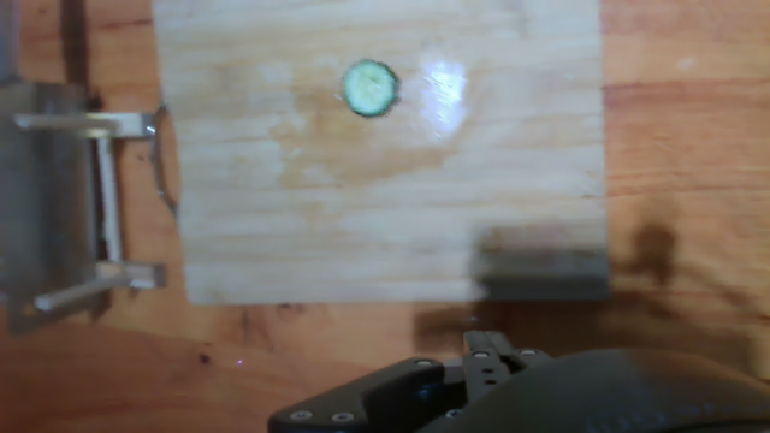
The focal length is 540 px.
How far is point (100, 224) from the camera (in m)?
0.470
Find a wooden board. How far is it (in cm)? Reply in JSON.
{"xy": [360, 217], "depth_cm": 42.2}
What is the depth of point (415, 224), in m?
0.416
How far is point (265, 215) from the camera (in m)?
0.434
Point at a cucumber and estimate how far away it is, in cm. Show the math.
Pixel: (369, 89)
Opposite edges: (370, 59), (370, 117)
Size in pixels = 117 - 59 = 58 px
True size ≈ 4.1 cm
Distance from the camera = focal length · true size / size in pixels = 540 · 4.1 / 58 = 38.2 cm
